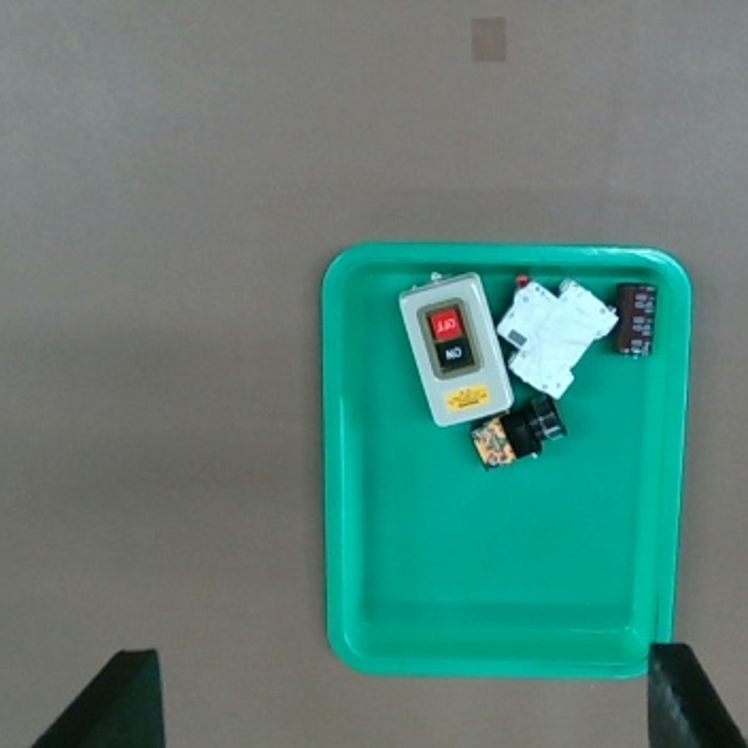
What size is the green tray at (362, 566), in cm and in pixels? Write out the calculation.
Real size ~ 33.2 cm
Edges: (502, 677), (508, 246)
Size in the image = sqrt((508 - 502)**2 + (677 - 246)**2) = 431 px
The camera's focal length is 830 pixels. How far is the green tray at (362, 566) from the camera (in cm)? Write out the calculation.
Depth = focal length * real size / size in the image = 830 * 33.2 / 431 = 63.9 cm
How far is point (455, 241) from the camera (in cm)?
60.7
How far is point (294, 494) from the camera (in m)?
0.64
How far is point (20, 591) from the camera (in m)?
0.66
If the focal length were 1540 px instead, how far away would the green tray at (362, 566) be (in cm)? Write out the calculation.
Depth = focal length * real size / size in the image = 1540 * 33.2 / 431 = 118.6 cm
